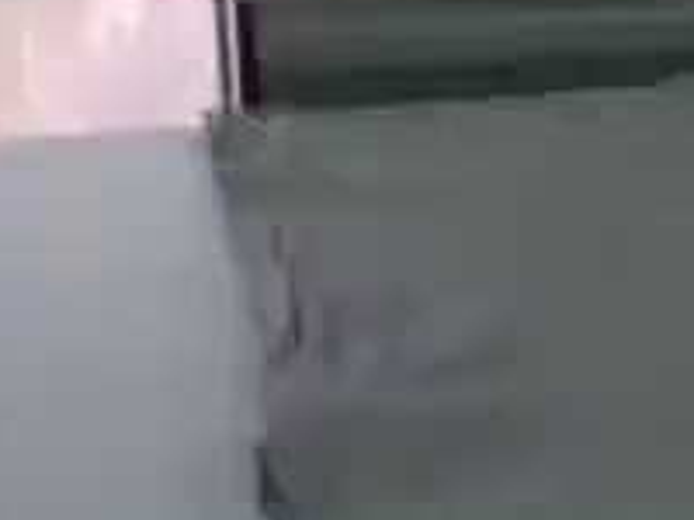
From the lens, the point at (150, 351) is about 395 millimeters away.
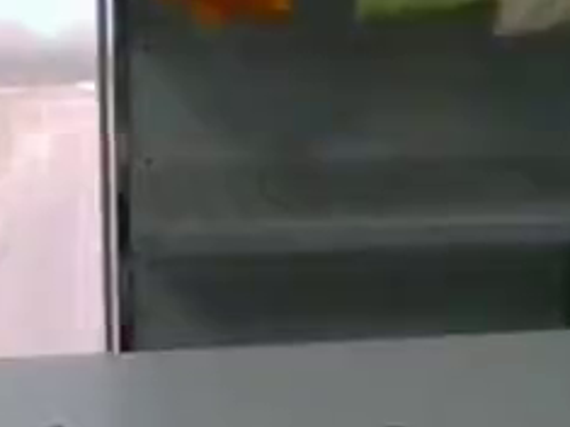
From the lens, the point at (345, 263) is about 1556 millimeters away.
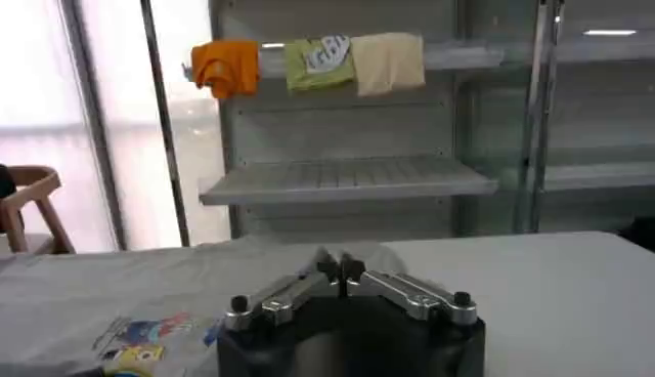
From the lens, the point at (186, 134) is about 1576 millimeters away.
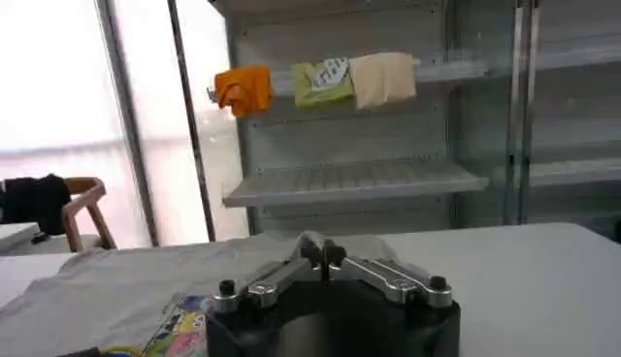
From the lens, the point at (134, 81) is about 1695 millimeters away.
